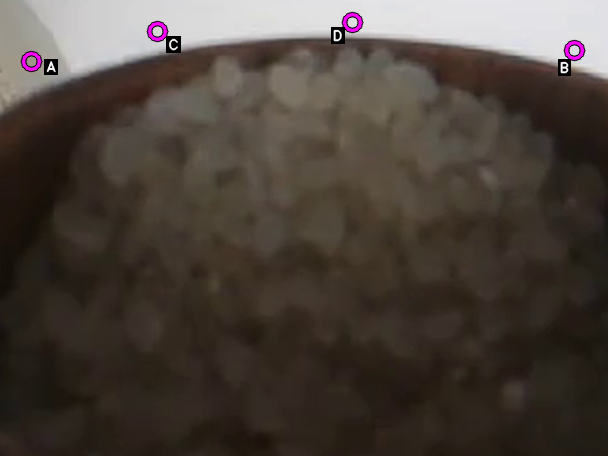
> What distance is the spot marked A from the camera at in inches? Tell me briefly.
Estimated at 8.6 inches.
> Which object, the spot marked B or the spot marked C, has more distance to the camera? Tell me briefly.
The spot marked B, by depth.
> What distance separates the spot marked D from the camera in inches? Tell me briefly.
Estimated at 12.6 inches.
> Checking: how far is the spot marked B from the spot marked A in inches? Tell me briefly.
About 8.2 inches.
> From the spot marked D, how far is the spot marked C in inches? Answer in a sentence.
My estimate is 2.5 inches.
